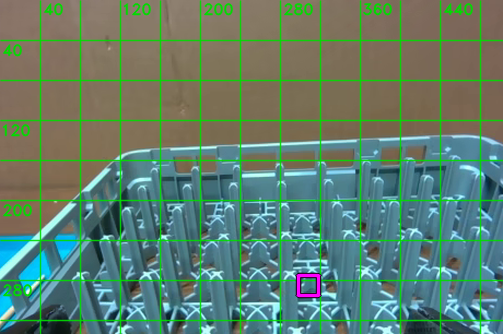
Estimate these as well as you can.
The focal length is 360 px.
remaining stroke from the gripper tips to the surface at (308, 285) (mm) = 227
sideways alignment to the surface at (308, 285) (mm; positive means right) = +72
